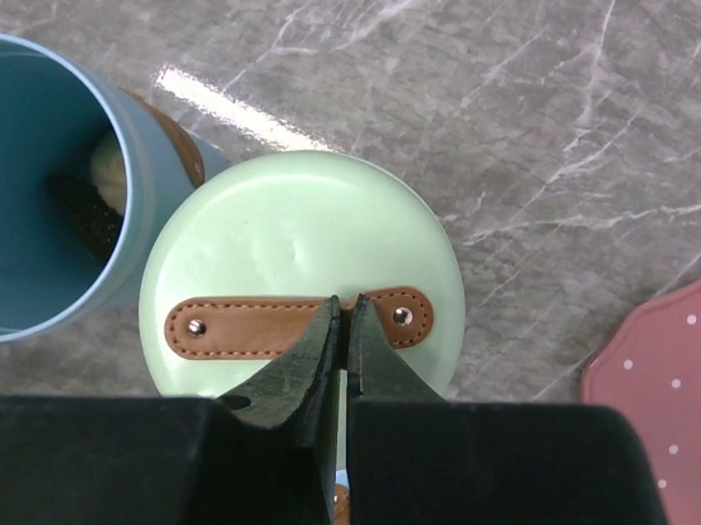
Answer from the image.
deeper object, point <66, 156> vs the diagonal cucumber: not in view
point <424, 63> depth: 31.4 cm
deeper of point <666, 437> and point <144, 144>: point <666, 437>
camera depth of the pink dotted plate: 32.2 cm
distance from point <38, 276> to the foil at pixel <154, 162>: not in view
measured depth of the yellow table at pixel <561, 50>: yellow table not found
